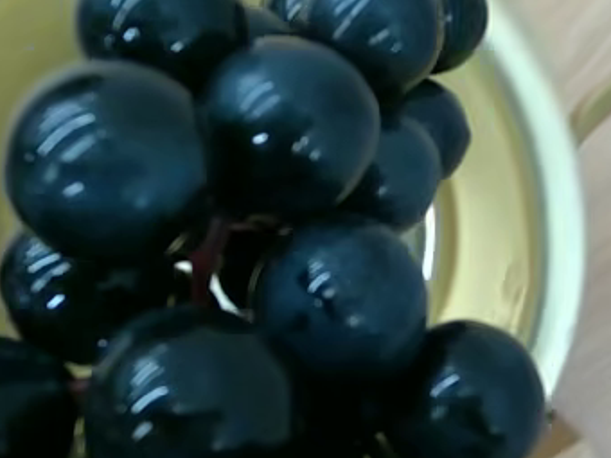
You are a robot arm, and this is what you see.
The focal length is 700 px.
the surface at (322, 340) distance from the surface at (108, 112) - 0.04 metres.
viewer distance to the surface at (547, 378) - 0.15 metres.
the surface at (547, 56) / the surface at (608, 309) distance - 0.08 metres.
